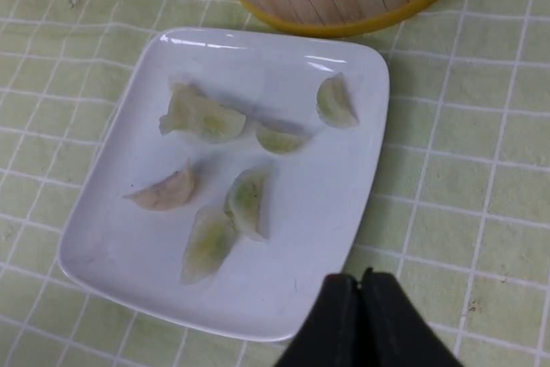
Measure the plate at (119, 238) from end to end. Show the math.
Real size ≈ 23.8 cm
Endpoints: (179, 324), (276, 35)
Size in pixels = √((276 - 179)² + (324 - 35)²) = 305 px
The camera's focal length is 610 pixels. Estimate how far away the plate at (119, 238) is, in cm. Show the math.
Depth = focal length · real size / size in pixels = 610 · 23.8 / 305 = 47.6 cm
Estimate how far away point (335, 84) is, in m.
0.462
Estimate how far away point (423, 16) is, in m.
0.480
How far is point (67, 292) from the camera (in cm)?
48.9
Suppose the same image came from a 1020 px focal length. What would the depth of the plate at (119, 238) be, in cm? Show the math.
Depth = focal length · real size / size in pixels = 1020 · 23.8 / 305 = 79.6 cm
